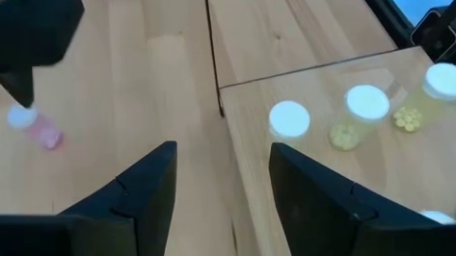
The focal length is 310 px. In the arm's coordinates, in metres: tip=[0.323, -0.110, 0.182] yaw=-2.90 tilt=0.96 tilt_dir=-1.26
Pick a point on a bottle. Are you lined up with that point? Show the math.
Bottle: at (36, 125)
Going straight down, the gripper lands at: (231, 252)
Gap right in the picture ≈ -0.180 m
Gap up in the picture ≈ 0.105 m
Picture right, in the arm's axes = (cos(yaw), sin(yaw)) = (cos(-2.90), sin(-2.90)) = (-0.971, -0.239)
Picture up, in the arm's axes = (-sin(yaw), cos(yaw)) = (0.239, -0.971)
Move = gap right × picture right + gap up × picture up = -0.180 × (-0.971, -0.239) + 0.105 × (0.239, -0.971) = (0.200, -0.059) m
Target = tip + move = (0.323, -0.110) + (0.200, -0.059) = (0.523, -0.169) m
Length of the move = √(0.200² + (-0.059)²) = 0.209 m
Lined up (within 0.02 m)? 0.209 ≥ 0.02, so no
